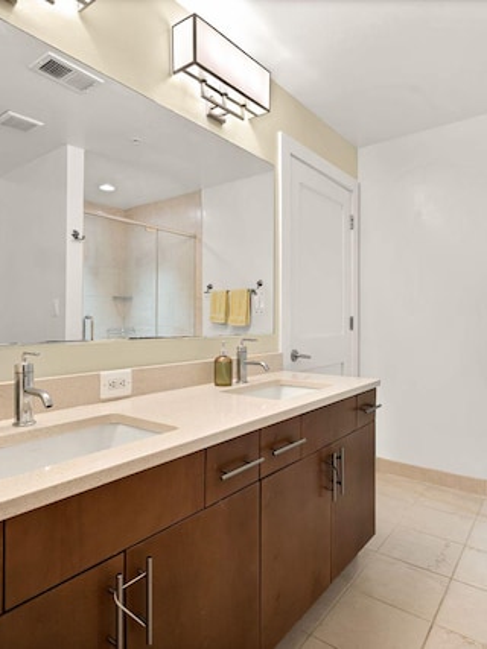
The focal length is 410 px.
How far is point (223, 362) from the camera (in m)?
1.715
